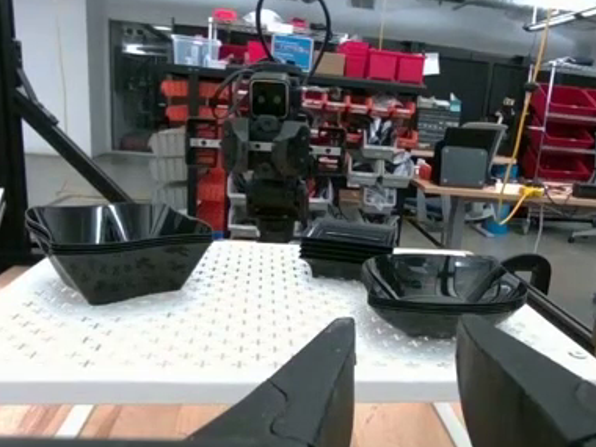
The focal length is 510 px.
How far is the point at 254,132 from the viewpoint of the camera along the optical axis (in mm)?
599

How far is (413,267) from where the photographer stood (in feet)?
0.985

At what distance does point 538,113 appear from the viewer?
3398 millimetres

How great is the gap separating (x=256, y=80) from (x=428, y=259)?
38.7cm

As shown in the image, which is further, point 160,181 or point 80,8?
point 80,8

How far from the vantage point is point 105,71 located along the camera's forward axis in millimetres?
4572

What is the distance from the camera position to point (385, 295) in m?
0.252

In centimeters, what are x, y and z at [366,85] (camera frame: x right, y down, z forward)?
(27.8, -55.2, 205.2)

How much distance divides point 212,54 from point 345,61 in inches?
34.52

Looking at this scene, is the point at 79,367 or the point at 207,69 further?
the point at 207,69

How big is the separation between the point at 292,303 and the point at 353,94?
1.919 meters

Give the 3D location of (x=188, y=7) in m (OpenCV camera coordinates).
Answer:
(-0.902, -1.820, 4.485)

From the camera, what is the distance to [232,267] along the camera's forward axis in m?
0.359

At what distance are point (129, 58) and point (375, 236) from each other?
465.6 centimetres

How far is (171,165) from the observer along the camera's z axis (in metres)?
2.490

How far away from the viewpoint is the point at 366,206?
2.219 m

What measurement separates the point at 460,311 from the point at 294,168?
0.388 metres

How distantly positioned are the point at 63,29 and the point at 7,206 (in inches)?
175.35

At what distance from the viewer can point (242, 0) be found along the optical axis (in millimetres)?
4465

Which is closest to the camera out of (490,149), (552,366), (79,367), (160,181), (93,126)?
(552,366)

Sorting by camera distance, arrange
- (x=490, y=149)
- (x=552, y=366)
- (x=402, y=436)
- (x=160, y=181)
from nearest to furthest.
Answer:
(x=552, y=366) → (x=402, y=436) → (x=490, y=149) → (x=160, y=181)

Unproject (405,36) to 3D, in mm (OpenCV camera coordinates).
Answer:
(883, -1520, 4151)

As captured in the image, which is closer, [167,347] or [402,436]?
[167,347]
